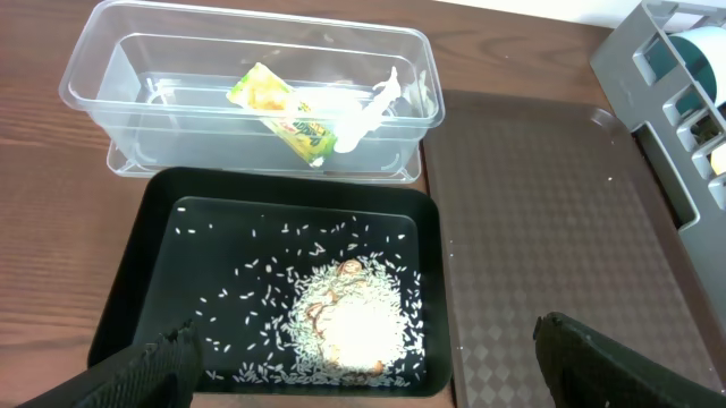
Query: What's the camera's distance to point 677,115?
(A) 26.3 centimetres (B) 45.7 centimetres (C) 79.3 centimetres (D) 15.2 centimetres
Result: (B)
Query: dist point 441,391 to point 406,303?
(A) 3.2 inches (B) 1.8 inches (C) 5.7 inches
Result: (A)
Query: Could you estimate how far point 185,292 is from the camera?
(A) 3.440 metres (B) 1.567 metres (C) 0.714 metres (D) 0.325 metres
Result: (D)
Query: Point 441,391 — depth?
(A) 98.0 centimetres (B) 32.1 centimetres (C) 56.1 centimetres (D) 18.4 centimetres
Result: (B)
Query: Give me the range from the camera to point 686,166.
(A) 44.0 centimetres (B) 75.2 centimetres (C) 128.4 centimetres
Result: (A)
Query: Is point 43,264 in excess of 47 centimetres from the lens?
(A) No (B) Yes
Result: (A)
